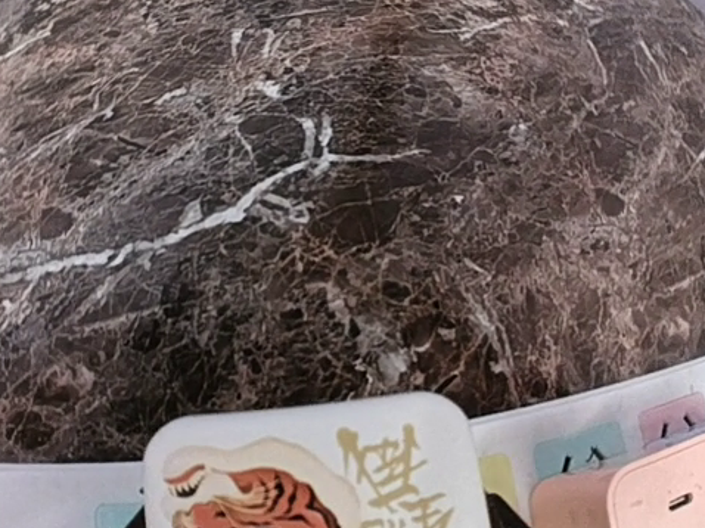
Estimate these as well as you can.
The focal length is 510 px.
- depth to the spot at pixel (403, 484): 0.07m
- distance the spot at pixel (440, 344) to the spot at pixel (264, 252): 0.07m
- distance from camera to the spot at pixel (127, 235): 0.18m
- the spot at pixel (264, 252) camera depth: 0.19m
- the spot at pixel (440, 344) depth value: 0.18m
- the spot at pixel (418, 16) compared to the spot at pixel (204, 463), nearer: the spot at pixel (204, 463)
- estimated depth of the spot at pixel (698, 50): 0.30m
